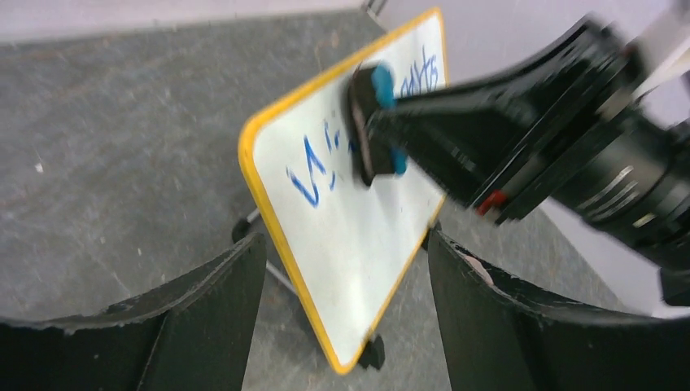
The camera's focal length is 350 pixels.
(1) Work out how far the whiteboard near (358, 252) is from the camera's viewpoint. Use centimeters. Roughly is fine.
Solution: I'd say 27 cm.
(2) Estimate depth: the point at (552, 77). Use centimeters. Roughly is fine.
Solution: Somewhere near 15 cm.
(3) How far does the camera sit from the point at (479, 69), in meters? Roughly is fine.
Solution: Depth: 0.60 m.
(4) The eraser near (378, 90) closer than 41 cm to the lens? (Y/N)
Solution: Y
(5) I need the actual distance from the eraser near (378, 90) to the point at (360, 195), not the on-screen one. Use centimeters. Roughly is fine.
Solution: It's about 8 cm.
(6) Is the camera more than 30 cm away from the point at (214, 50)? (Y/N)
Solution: Y
